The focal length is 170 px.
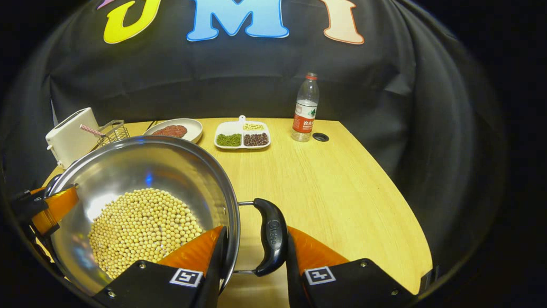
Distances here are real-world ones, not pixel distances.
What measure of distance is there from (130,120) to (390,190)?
3.247 feet

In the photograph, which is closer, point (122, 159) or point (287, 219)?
point (122, 159)

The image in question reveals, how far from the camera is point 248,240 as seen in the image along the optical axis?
0.788 feet

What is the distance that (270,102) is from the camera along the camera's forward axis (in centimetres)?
60.6

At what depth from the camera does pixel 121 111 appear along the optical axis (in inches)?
19.64

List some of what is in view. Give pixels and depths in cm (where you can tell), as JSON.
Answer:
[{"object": "wooden table", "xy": [333, 186], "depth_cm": 37.0}, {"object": "pot", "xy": [142, 170], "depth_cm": 19.8}, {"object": "water bottle", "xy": [304, 108]}]

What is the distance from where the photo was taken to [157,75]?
45.5 cm

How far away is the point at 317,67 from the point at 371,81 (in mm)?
246

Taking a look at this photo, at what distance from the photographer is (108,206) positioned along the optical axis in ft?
0.492

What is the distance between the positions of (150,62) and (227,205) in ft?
2.160

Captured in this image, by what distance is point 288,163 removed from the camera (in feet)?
1.392

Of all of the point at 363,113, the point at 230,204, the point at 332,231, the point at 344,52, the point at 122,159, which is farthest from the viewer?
the point at 363,113

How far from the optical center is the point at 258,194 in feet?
1.082

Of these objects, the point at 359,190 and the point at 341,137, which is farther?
the point at 341,137

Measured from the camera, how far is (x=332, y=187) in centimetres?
36.3

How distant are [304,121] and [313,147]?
92mm

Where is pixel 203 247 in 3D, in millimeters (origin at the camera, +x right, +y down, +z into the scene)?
(-45, 73, 92)

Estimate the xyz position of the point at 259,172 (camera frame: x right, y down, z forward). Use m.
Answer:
(-0.032, 0.048, 0.388)
